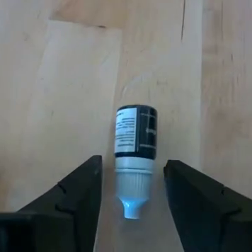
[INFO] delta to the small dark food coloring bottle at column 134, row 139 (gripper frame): 0.0 in to the left; 0.6 in up; 0.1 in back.
